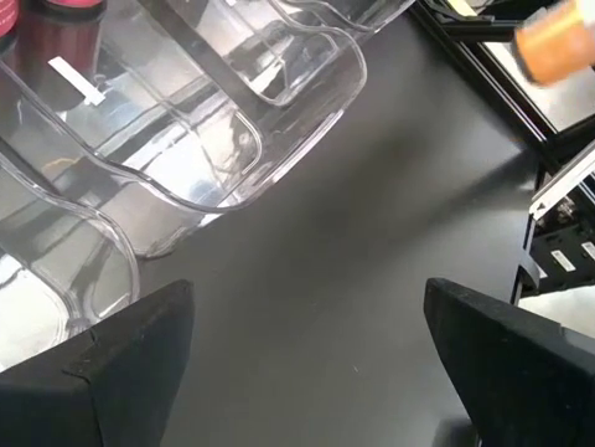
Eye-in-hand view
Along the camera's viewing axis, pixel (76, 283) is 21.8 centimetres out.
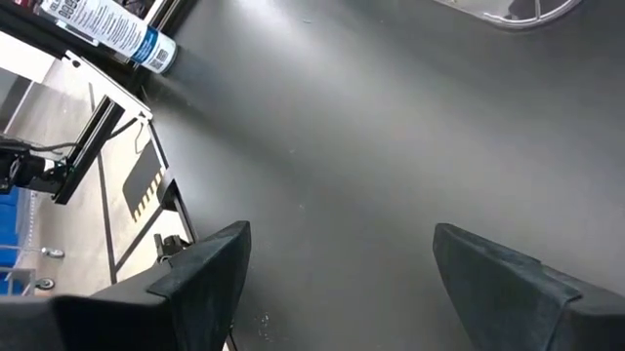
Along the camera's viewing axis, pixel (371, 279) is 19.2 centimetres out.
